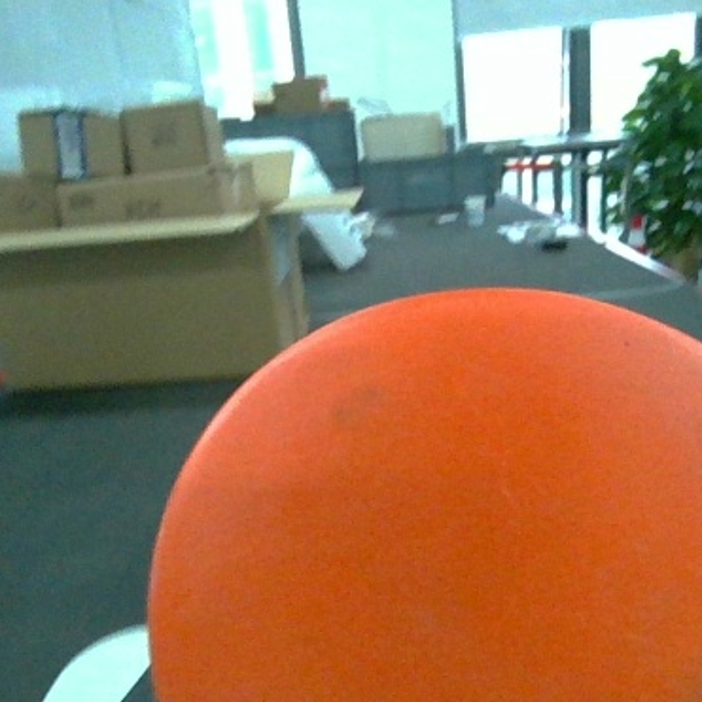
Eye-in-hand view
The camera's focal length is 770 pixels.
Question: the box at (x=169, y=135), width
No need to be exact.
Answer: 0.10 m

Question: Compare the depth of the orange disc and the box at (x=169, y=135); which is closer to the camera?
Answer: the orange disc

